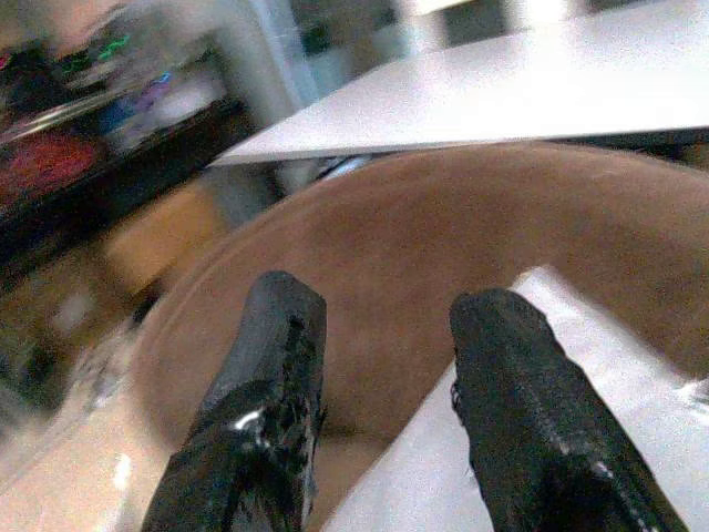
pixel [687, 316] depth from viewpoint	293 millimeters
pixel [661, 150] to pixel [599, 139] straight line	53 millimeters
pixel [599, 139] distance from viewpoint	437 millimeters
